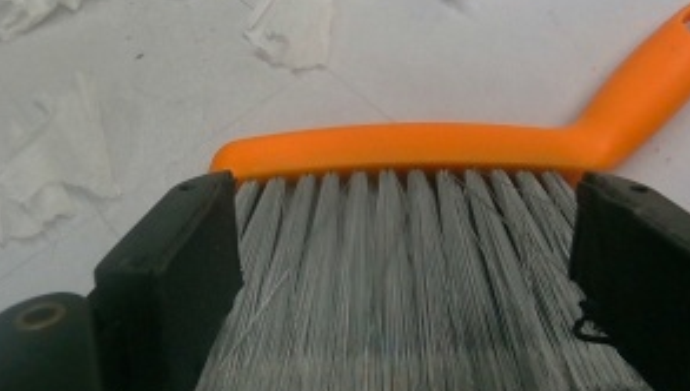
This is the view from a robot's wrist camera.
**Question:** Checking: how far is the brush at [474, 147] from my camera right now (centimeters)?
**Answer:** 14.4cm

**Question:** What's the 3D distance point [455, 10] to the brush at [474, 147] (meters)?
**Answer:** 0.085m

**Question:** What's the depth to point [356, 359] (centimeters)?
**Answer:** 11.1cm

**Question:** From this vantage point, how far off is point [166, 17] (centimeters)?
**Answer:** 20.2cm

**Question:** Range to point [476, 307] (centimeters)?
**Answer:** 11.6cm

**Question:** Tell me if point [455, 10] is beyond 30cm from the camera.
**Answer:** no

